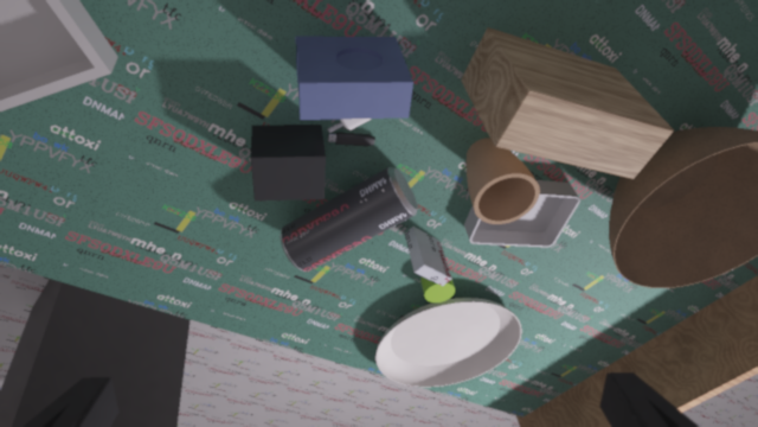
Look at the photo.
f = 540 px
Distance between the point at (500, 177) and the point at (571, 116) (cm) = 9.0 cm
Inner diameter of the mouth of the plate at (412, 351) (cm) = 19.9 cm
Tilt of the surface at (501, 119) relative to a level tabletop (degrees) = 90°
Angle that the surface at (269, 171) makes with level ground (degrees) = 0°
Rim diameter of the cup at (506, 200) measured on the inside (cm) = 5.3 cm
